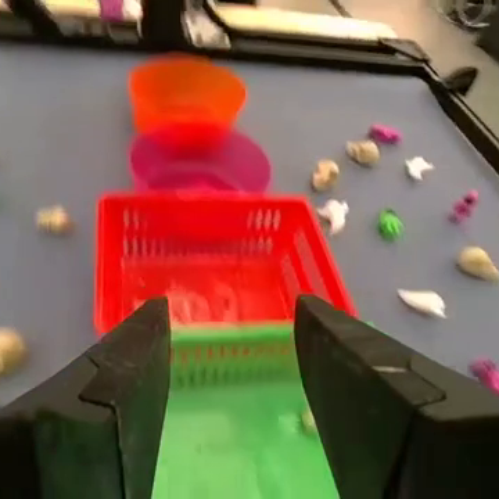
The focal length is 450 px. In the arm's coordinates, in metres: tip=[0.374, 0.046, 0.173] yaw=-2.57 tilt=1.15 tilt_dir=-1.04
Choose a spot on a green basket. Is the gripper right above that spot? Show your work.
Green basket: at (240, 452)
Where the gripper would land: below the picture
Gap right in the picture ≈ 0.038 m
Gap up in the picture ≈ 0.037 m
Picture right, in the arm's axes = (cos(yaw), sin(yaw)) = (cos(-2.57), sin(-2.57)) = (-0.841, -0.541)
Picture up, in the arm's axes = (-sin(yaw), cos(yaw)) = (0.541, -0.841)
Move = gap right * picture right + gap up * picture up = 0.038 * (-0.841, -0.541) + 0.037 * (0.541, -0.841) = (-0.012, -0.052) m
Goal = tip + move = (0.374, 0.046) + (-0.012, -0.052) = (0.362, -0.006) m
Distance to move = sqrt((-0.012)^2 + (-0.052)^2) = 0.053 m
Lined up (within 0.02 m)? 0.053 >= 0.02, so no
